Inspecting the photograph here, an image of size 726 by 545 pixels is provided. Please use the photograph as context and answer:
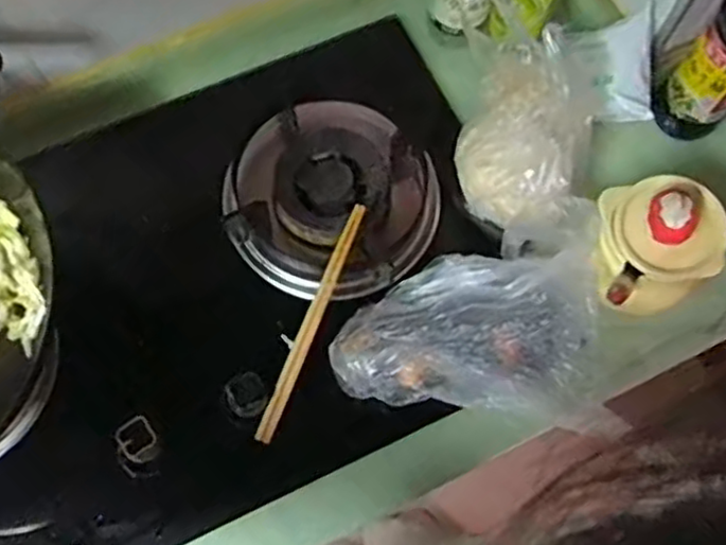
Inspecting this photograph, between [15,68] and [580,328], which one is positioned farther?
[15,68]

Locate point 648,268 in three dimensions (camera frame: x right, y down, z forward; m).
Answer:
(0.263, -0.003, 0.672)

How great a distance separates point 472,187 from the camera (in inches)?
29.84

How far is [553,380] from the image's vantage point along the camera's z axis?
0.64m

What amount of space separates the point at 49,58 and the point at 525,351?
551 millimetres

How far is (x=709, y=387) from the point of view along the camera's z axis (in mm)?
729

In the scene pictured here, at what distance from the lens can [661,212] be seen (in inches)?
25.32

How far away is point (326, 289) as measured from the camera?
0.72 meters

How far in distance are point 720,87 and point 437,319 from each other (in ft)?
1.24

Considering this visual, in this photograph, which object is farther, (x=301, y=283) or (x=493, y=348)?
(x=301, y=283)

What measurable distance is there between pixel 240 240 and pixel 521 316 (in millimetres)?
295

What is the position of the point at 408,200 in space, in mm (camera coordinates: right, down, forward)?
(49, -76, 778)

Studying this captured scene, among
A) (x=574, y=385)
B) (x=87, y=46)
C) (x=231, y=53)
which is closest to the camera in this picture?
(x=574, y=385)

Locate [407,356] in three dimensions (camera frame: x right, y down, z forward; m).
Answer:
(0.041, 0.078, 0.674)

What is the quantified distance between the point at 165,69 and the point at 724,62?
0.58m

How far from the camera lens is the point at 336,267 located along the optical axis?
72.3 cm

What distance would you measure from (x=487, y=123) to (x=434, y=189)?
0.288 feet

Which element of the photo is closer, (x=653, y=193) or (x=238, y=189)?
(x=653, y=193)

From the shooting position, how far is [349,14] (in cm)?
84.1

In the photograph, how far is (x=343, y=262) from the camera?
2.382 ft

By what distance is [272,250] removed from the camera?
0.74 m

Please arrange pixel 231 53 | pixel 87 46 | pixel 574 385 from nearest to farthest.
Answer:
pixel 574 385, pixel 87 46, pixel 231 53

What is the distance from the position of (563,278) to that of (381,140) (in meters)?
0.24
